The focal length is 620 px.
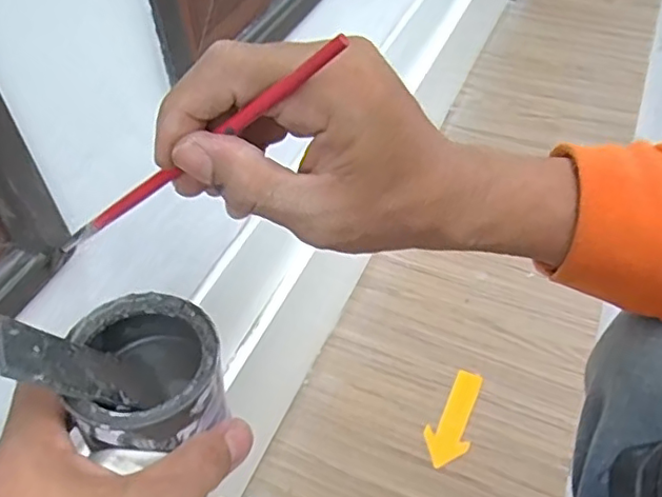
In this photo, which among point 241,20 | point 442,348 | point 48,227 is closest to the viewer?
point 48,227

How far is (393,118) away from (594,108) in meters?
0.94

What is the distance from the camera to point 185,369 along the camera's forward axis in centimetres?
29.9

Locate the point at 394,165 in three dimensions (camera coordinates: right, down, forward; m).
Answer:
(0.024, -0.031, 0.233)

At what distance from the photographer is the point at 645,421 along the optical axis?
292 mm

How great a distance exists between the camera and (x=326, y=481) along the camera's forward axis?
0.64 metres

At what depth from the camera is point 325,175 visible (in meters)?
0.23

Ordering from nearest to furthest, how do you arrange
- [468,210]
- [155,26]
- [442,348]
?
[468,210] → [155,26] → [442,348]

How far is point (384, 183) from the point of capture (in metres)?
0.23

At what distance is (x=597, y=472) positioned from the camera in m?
0.31

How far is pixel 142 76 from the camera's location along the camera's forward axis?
1.099 ft

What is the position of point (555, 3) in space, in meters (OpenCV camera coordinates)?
(0.465, -0.508, 1.290)

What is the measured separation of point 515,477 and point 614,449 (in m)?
0.37

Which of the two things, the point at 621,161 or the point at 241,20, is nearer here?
the point at 621,161

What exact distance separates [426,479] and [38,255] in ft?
1.58

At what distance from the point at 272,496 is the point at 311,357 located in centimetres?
18.3

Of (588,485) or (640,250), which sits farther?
(588,485)

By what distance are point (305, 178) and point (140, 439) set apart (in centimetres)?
12.3

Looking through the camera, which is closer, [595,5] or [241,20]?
[241,20]

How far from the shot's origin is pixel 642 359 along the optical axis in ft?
0.97

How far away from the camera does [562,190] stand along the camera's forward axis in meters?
0.27

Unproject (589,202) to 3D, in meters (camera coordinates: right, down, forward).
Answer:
(0.111, -0.020, 0.267)

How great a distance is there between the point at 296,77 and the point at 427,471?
1.770ft
